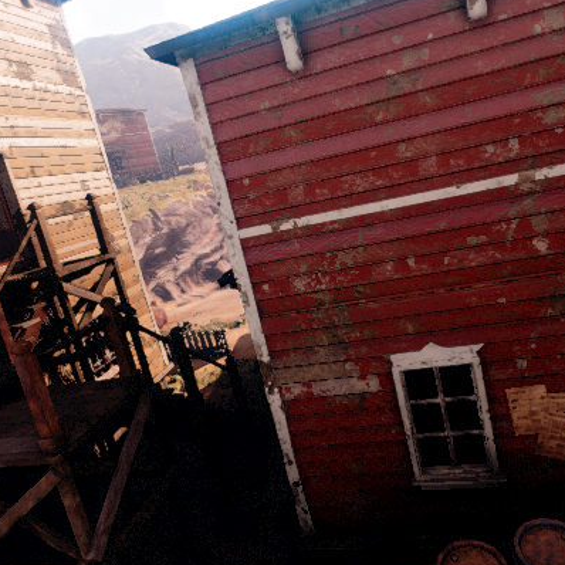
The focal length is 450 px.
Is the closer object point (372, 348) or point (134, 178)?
point (372, 348)

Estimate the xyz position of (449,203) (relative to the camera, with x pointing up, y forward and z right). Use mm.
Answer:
(809, 4473, 1712)

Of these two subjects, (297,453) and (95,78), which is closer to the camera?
(297,453)

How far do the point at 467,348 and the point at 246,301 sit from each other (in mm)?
2531

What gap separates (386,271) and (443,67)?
2138 millimetres

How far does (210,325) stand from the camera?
63.8 feet

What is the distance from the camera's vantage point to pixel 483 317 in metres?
4.73

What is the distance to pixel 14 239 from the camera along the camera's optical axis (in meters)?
13.7

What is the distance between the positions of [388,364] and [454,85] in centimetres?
304

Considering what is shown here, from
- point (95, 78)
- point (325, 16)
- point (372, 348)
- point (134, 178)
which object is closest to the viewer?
point (325, 16)

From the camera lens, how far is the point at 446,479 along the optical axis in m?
5.35

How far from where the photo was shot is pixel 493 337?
4760 millimetres

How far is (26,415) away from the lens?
6.15 m

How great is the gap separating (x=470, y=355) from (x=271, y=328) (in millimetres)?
2243

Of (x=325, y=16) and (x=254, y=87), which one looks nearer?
(x=325, y=16)

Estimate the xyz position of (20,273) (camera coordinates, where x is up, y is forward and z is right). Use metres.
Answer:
(0.22, 9.31, -5.09)

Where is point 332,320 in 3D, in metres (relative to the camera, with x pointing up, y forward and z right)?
(-0.41, 5.21, 0.59)

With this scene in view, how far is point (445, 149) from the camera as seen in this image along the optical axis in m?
4.33

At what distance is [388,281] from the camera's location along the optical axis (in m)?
4.91

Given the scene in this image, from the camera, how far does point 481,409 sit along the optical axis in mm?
4995

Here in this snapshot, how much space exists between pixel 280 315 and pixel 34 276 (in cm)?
499

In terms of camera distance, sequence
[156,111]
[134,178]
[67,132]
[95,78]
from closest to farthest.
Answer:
[67,132], [134,178], [156,111], [95,78]

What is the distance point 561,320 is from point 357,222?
2.32m
